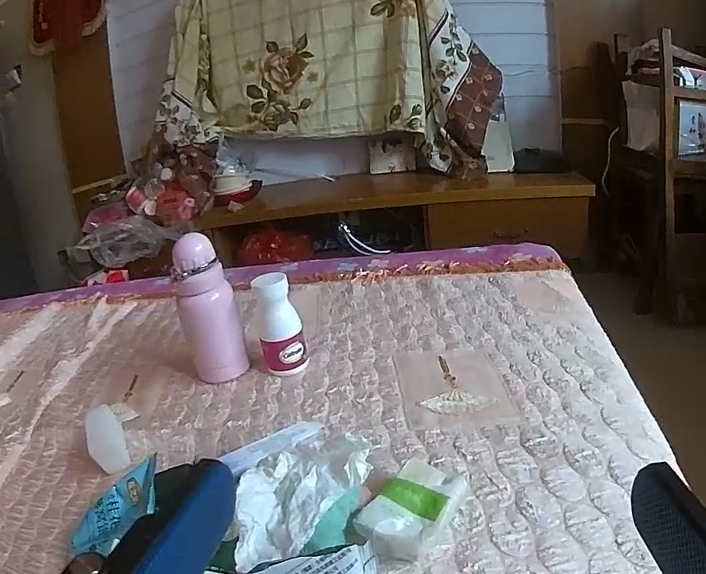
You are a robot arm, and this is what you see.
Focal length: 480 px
### From where the camera stands, is the spot at (155, 193) or the spot at (685, 246) closer?
The spot at (685, 246), it seems.

### What is the depth value of the spot at (504, 389)?
Estimated at 0.45 metres.

### i need the depth for the spot at (529, 197)
The depth is 1.41 metres.

### What's the range from the camera to the spot at (201, 18)?
Estimated at 1.48 metres.

### distance from camera to the spot at (393, 108)?
The depth is 1.48 metres.

### Length of the straight line joining the spot at (685, 246) and the spot at (504, 389)?
Close to 1.10 metres.

### Checking: how far is the spot at (623, 124) from my camera right now?
It's 1.42 metres away.

